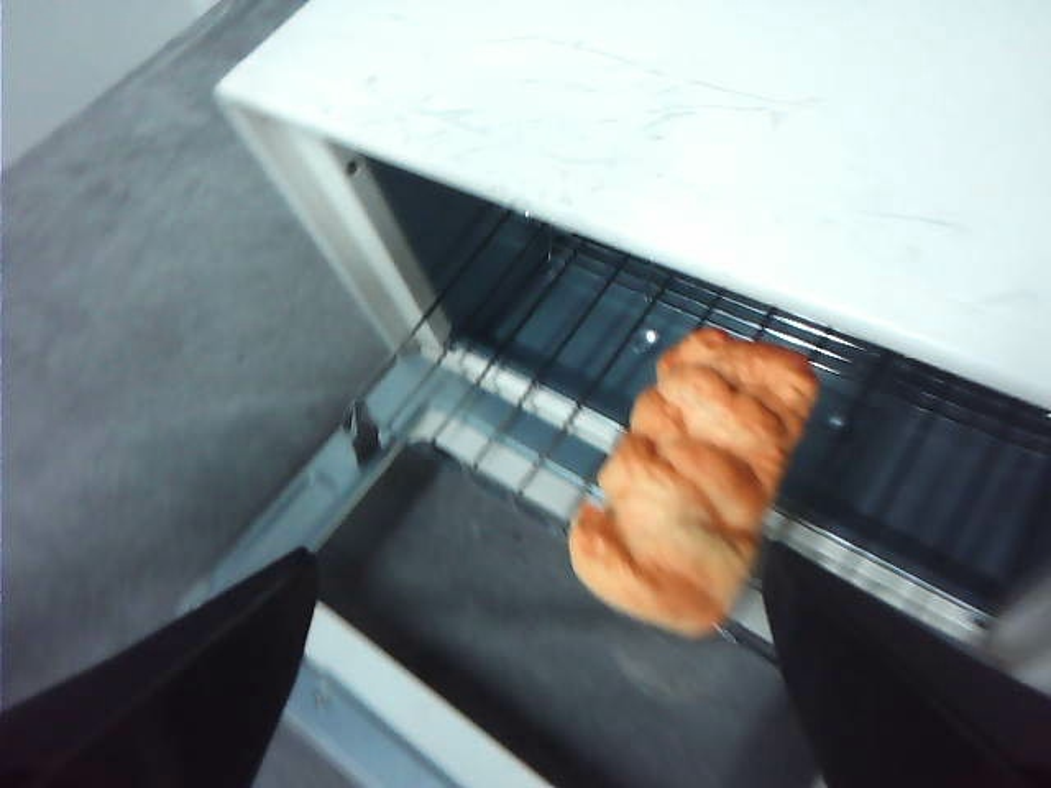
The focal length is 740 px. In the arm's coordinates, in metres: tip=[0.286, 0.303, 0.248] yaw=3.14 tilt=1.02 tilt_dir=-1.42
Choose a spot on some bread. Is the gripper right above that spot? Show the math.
Bread: at (692, 476)
Where the gripper would land: (669, 780)
Offset right in the image ≈ 0.026 m
Offset up in the image ≈ 0.065 m
Image right, in the arm's axes = (cos(yaw), sin(yaw)) = (cos(3.14), sin(3.14)) = (-1.000, 0.002)
Image up, in the arm's axes = (-sin(yaw), cos(yaw)) = (-0.002, -1.000)
Move = offset right · image right + offset up · image up = 0.026 · (-1.000, 0.002) + 0.065 · (-0.002, -1.000) = (-0.026, -0.065) m
Goal = tip + move = (0.286, 0.303) + (-0.026, -0.065) = (0.260, 0.238) m
Distance to move = √((-0.026)² + (-0.065)²) = 0.070 m
Lined up (within 0.02 m)? 0.070 ≥ 0.02, so no
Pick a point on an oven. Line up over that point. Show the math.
Oven: at (537, 192)
Where the gripper would land: (669, 780)
Offset right in the image ≈ -0.002 m
Offset up in the image ≈ 0.103 m
Image right, in the arm's axes = (cos(yaw), sin(yaw)) = (cos(3.14), sin(3.14)) = (-1.000, 0.002)
Image up, in the arm's axes = (-sin(yaw), cos(yaw)) = (-0.002, -1.000)
Move = offset right · image right + offset up · image up = -0.002 · (-1.000, 0.002) + 0.103 · (-0.002, -1.000) = (0.002, -0.103) m
Goal = tip + move = (0.286, 0.303) + (0.002, -0.103) = (0.288, 0.200) m
Distance to move = √(0.002² + (-0.103)²) = 0.103 m
Lined up before moving (within 0.02 m)? 0.103 ≥ 0.02, so no
